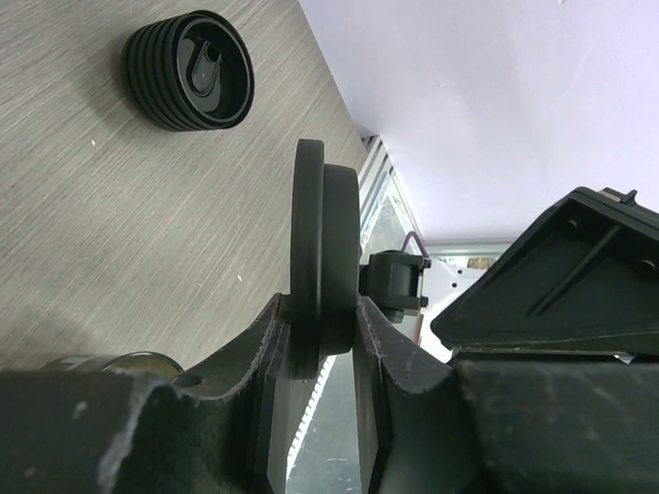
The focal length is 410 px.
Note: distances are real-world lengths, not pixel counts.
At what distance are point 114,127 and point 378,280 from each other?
32.2cm

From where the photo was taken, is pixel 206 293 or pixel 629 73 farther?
pixel 629 73

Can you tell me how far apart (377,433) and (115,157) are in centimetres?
33.9

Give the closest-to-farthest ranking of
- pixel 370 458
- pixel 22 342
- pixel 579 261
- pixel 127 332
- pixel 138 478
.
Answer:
pixel 138 478
pixel 370 458
pixel 579 261
pixel 22 342
pixel 127 332

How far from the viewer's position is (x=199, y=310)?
40.0 centimetres

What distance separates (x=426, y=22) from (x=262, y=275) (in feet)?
1.377

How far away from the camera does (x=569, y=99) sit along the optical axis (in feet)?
1.895

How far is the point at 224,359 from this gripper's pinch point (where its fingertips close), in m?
0.069

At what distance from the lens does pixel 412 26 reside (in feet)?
1.882

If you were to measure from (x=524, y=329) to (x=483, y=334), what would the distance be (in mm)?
15

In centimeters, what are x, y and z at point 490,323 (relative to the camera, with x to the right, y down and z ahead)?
(6.3, 2.9, 15.9)

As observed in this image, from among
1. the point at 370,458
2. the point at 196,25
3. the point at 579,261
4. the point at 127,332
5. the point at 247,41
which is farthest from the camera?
the point at 247,41

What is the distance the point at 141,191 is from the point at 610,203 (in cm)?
33.8

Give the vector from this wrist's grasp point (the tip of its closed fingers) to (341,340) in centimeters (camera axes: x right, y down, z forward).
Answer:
(0.7, 1.1, -2.0)

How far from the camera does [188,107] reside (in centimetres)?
31.1

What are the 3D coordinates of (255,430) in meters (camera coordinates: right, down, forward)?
(-0.013, 0.031, 0.069)

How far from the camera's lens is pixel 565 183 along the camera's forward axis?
0.692 m

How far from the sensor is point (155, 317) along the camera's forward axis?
1.185ft

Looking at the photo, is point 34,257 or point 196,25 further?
point 196,25

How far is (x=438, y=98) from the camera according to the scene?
0.645 m

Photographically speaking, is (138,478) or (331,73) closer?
(138,478)

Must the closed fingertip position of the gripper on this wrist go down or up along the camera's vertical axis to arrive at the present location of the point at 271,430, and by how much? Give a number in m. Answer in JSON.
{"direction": "down", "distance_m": 0.019}

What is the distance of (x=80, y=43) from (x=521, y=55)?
1.742ft

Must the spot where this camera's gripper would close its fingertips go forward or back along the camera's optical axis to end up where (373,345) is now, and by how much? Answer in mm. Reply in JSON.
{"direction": "back", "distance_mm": 57}

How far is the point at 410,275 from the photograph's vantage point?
19.36 inches

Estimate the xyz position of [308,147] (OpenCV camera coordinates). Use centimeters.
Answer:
(-0.7, -3.3, 13.0)

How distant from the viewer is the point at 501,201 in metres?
0.769
